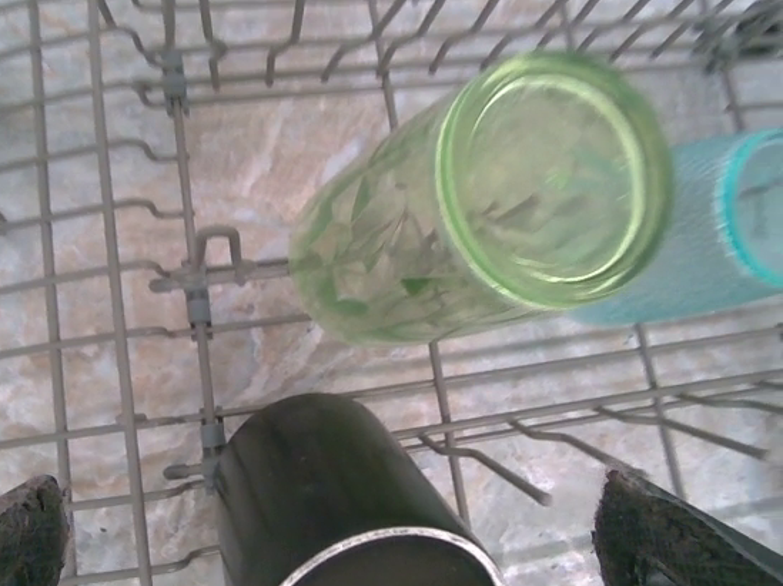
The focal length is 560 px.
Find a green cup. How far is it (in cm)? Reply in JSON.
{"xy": [508, 207], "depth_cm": 13.0}
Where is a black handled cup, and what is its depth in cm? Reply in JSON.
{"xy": [350, 559], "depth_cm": 14.8}
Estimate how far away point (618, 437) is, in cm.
30.6
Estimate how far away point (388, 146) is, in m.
0.154
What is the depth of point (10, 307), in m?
0.287
